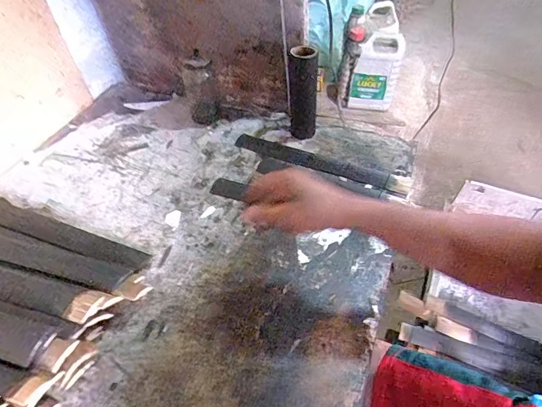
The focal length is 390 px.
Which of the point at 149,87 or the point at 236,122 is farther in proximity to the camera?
the point at 149,87

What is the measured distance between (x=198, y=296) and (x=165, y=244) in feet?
0.395

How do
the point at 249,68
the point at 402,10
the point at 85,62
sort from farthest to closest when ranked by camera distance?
the point at 402,10 → the point at 85,62 → the point at 249,68

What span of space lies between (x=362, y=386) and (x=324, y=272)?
0.174 metres

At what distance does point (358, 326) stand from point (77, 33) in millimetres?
846

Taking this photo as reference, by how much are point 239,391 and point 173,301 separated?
6.55 inches

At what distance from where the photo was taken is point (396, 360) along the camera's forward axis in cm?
55.3

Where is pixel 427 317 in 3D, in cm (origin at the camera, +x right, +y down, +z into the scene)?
(39.1, 28.2, 93.7)

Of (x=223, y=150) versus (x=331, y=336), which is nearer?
(x=331, y=336)

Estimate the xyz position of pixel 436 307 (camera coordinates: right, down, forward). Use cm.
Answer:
(42.4, 26.5, 96.2)

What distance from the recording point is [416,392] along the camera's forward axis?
0.507 m

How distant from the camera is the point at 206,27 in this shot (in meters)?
0.788

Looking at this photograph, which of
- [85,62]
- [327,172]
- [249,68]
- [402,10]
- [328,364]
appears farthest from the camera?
[402,10]

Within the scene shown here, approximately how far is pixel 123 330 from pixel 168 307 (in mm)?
64

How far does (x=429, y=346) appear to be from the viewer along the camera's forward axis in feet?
2.965

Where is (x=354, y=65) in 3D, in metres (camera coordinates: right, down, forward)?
(0.252, -0.412, 1.144)

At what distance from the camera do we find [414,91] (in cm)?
138.2

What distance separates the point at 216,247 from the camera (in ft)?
2.088

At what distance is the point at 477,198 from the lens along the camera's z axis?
105.4cm

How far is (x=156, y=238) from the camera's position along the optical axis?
65.8cm

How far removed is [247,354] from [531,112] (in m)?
1.398

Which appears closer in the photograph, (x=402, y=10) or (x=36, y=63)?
(x=36, y=63)

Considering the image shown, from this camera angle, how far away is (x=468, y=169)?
4.040 feet
